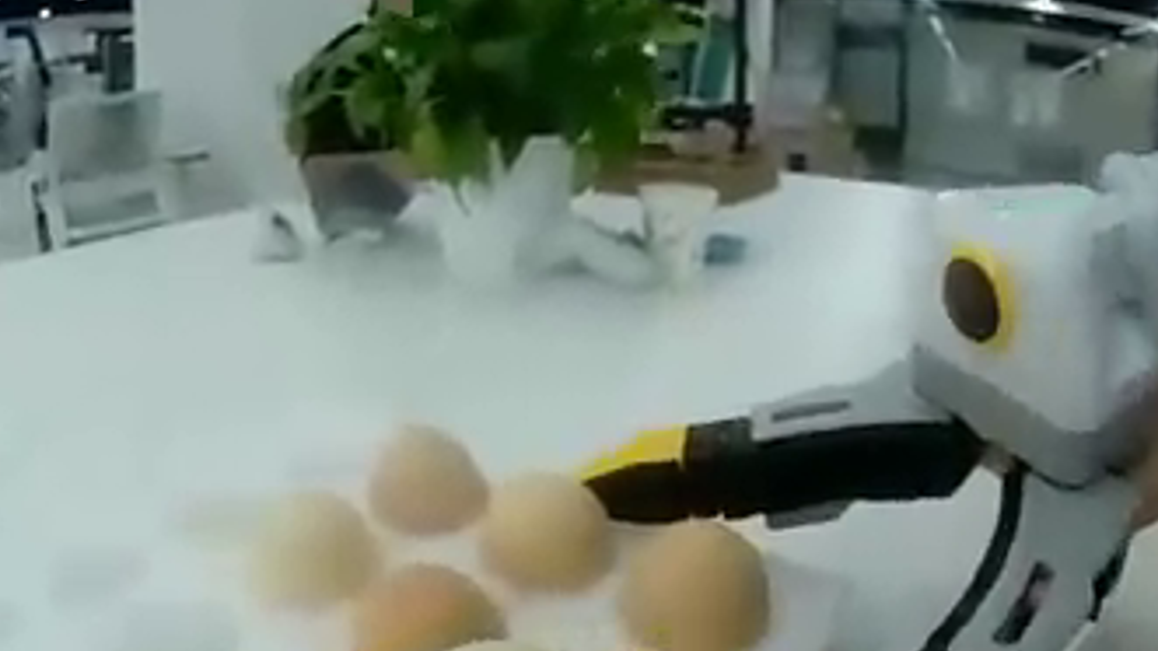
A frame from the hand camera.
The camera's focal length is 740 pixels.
(1) If the camera faces along -z, as in OpenGL, which would have the larger z coordinate, the pale beige egg at (544, 530) or the potted plant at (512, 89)?
Solution: the pale beige egg
(2) Suppose the potted plant were placed in the pale beige egg at (544, 530)'s spot. Would it appear larger in the camera image than it does now?
Solution: yes
(3) Starting a slow downward pan at the top of the picture, which would a viewer see before the other: the pale beige egg at (544, 530) or the potted plant?
Solution: the potted plant
